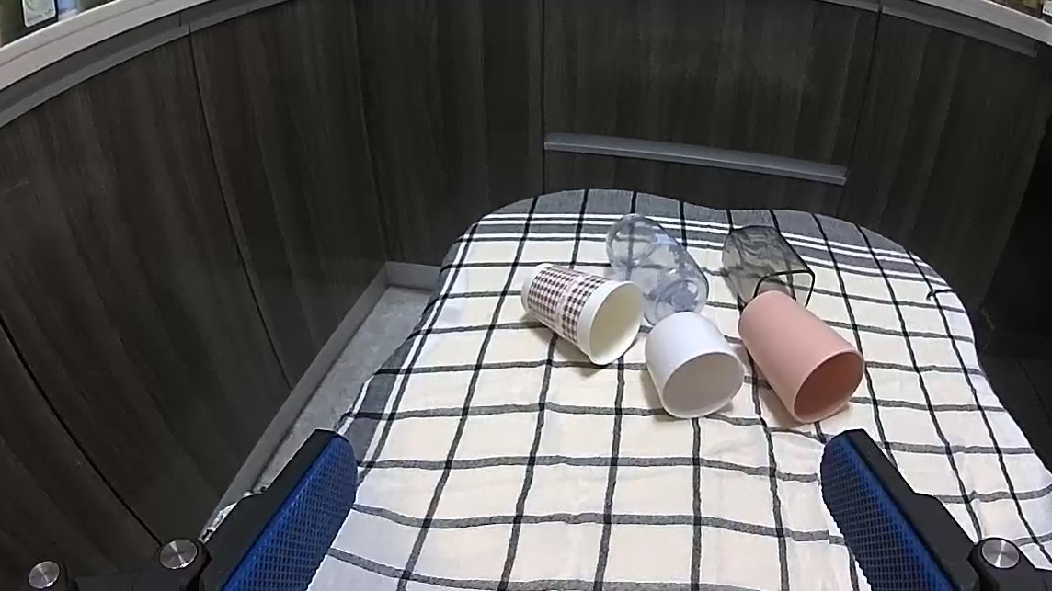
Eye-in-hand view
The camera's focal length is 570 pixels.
Query: Would it be false to say the paper cup seen at (582, 312) is to the right of the pink plastic cup seen at (800, 355) from the camera's view?
Result: yes
Query: If only the right half of the picture were blacked out, would the pink plastic cup seen at (800, 355) be mostly blacked out too?
Result: yes
